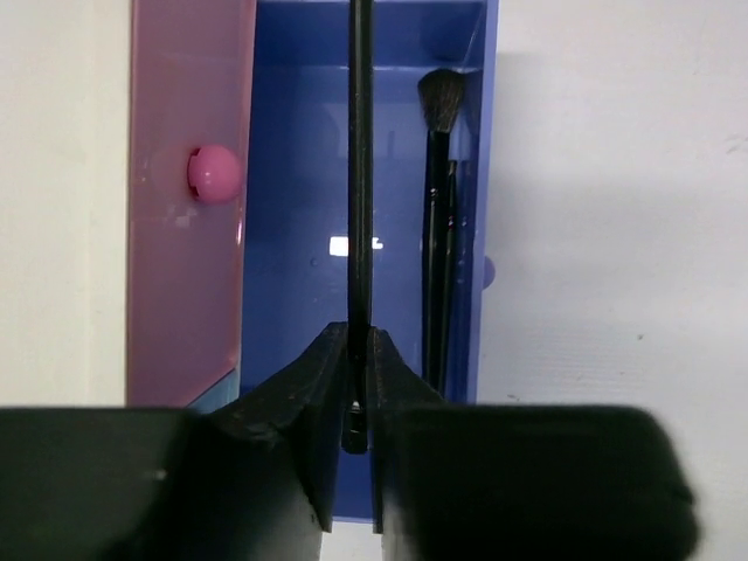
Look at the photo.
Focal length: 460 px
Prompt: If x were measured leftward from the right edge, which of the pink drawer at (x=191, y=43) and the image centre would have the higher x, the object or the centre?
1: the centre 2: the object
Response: 2: the object

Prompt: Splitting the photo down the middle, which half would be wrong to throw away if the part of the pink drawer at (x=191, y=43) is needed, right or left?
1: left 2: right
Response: 1: left

